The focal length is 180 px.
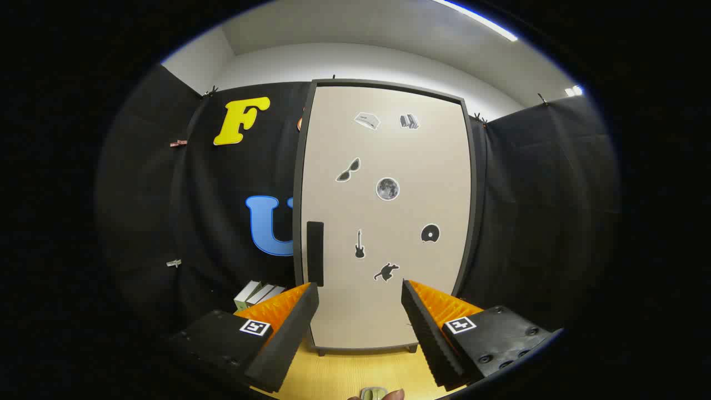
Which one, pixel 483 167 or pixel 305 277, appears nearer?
pixel 305 277

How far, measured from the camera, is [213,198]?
0.685m

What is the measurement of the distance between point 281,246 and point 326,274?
498mm

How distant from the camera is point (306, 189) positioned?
33.8 cm

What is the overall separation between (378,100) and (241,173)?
72.0 cm

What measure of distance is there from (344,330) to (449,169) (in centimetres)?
51.6

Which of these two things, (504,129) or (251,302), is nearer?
(251,302)

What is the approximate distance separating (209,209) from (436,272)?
0.983 metres

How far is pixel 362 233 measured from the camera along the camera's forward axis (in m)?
0.350

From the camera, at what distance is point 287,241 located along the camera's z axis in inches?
29.98

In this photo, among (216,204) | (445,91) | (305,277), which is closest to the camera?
(305,277)

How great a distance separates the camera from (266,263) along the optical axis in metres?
0.740

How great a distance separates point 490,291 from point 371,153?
52.01 inches

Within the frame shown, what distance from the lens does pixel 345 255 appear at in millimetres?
350

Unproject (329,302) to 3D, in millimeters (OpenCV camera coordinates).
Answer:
(-67, 245, 353)

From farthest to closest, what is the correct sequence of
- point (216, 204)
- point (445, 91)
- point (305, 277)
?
point (445, 91)
point (216, 204)
point (305, 277)

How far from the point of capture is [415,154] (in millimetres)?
351

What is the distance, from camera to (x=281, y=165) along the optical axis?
0.767m

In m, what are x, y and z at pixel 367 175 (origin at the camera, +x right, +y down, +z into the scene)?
(0.016, -0.069, 0.346)

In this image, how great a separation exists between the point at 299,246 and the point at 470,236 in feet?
1.259

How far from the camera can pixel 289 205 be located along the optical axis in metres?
0.771

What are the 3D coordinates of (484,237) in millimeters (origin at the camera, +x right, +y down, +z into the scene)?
(879, 245, 1054)

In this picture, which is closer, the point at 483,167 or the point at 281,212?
the point at 281,212
